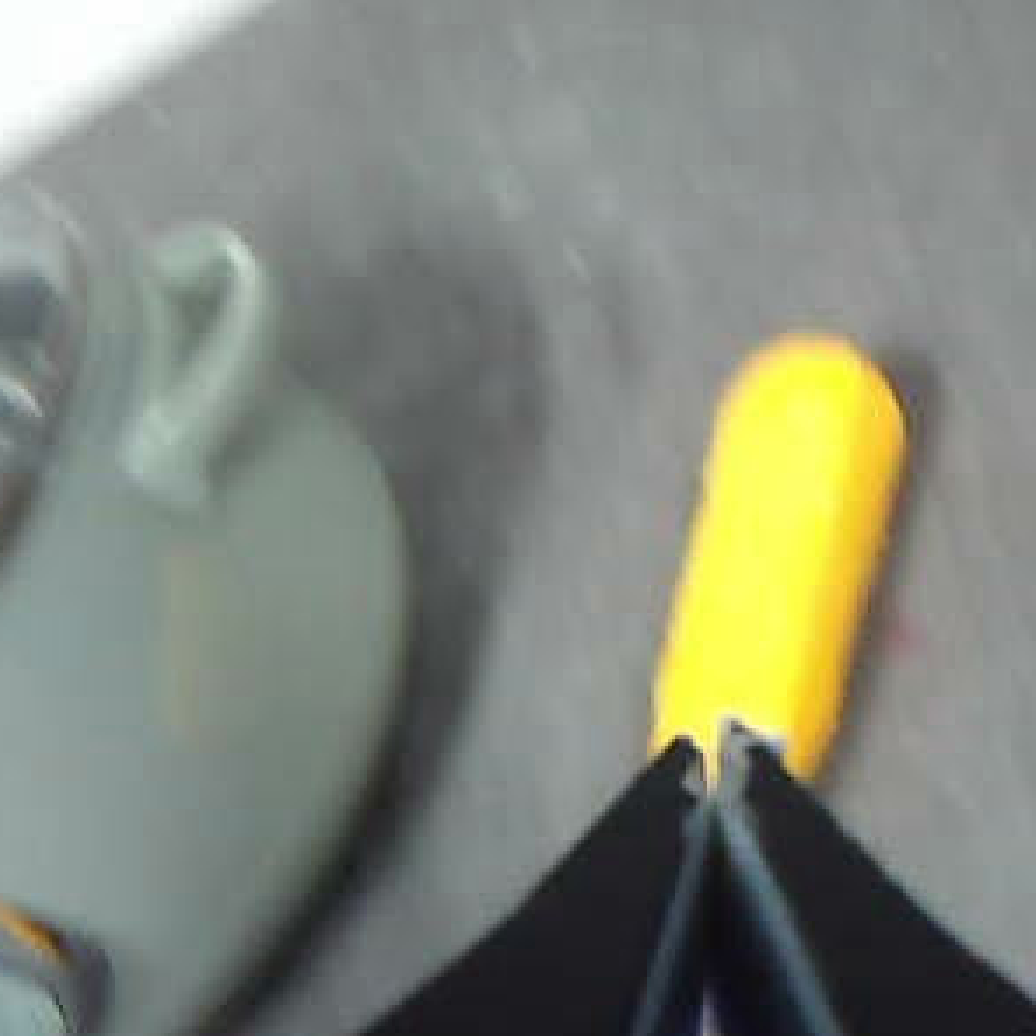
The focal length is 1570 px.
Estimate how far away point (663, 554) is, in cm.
41.8
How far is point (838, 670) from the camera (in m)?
0.35
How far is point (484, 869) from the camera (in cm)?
38.8
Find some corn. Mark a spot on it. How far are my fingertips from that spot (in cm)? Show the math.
Where the fingertips would meet: at (744, 846), depth ≈ 12.3 cm
Corn: at (782, 537), depth ≈ 35.5 cm
Forward = object depth - fingertip depth = 35.5 - 12.3 = 23.2 cm
Right of the fingertips ≈ 1.0 cm
Down from the fingertips ≈ -1.4 cm
Distance = √(forward² + right² + down²) = √(23.2² + 1.0² + (-1.4)²) = 23.3 cm
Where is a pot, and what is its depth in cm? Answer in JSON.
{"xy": [113, 649], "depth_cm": 33.7}
